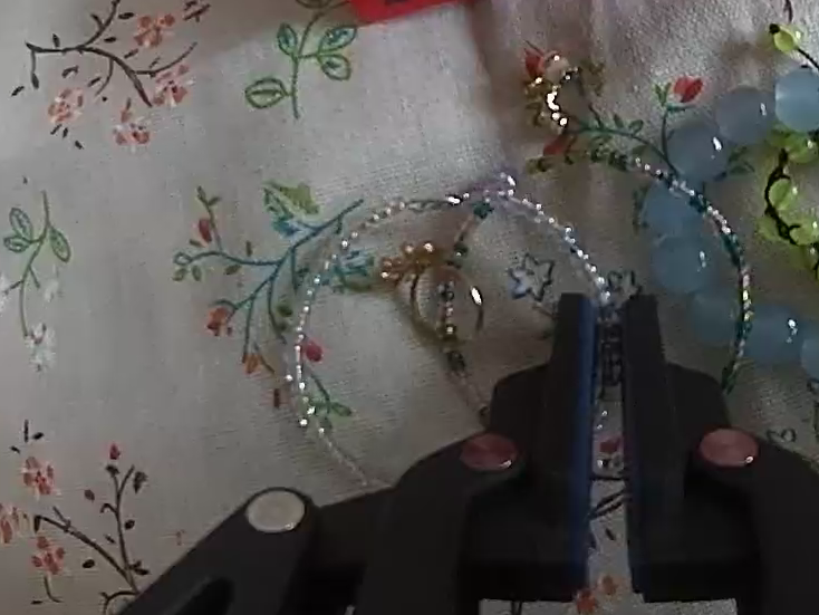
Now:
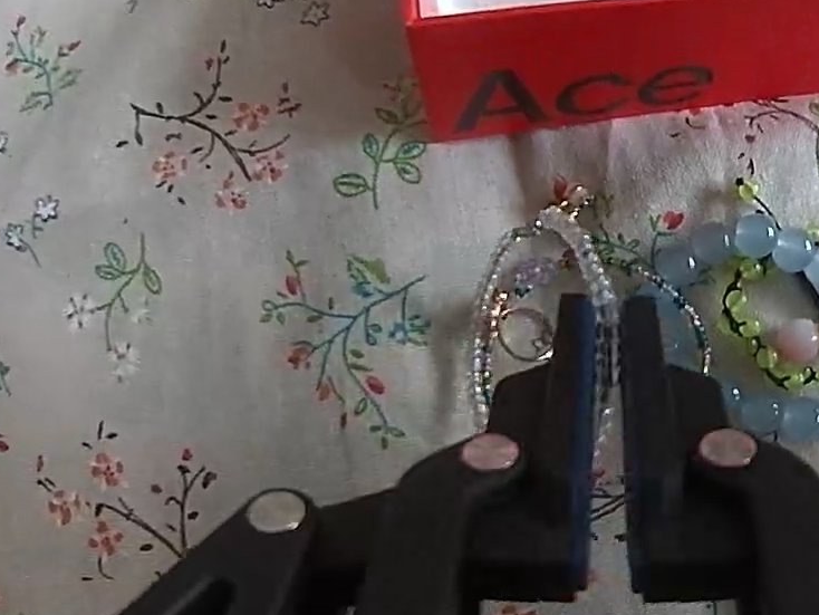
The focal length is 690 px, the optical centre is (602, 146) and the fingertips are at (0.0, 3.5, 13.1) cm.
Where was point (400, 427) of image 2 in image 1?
[345, 402]
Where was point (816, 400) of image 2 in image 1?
out of view
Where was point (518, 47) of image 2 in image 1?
out of view
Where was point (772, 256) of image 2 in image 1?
out of view
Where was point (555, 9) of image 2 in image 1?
out of view
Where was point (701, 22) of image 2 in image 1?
out of view
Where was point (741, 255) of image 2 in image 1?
[785, 128]
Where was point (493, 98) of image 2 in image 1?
out of view
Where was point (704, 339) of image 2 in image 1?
[739, 253]
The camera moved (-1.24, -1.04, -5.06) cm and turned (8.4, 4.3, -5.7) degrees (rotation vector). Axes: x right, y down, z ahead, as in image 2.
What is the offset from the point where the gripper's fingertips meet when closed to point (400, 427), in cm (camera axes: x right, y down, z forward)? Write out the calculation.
In image 1: (345, 402)
Lens distortion: large, but it has little effect on this depth
Corrected for the turn = (345, 402) rotated by (-8.4, -4.3, 5.7) degrees = (232, 503)
Parallax in x = 232 - 400 = -168 px
Pixels from centre = 232 - 602 = -370 px
Depth = (focal length * move right - pixels from centre * move ahead) / parallax = (690 * (-1.24) - (-370) * (-5.06)) / (-168) = (-855.6 - 1872.2) / (-168) = -2727.8 / (-168) = 16.2 cm
Right of the camera ~ -5.2 cm
Down from the camera ~ 7.2 cm
Offset = (right, down, depth) - fingertips = (-5.2, 7.2, 16.2) - (0.0, 3.5, 13.1) = (-5.2, 3.7, 3.1) cm
Between the fingers? no
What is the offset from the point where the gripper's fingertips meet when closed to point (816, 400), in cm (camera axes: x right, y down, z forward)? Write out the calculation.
In image 1: out of view, so can't triangulate
Estimated depth ~ 16.3 cm
Right of the camera ~ 5.5 cm
Down from the camera ~ 6.5 cm
Offset = (right, down, depth) - fingertips = (5.5, 6.5, 16.3) - (0.0, 3.5, 13.1) = (5.5, 3.0, 3.2) cm
Between the fingers? no
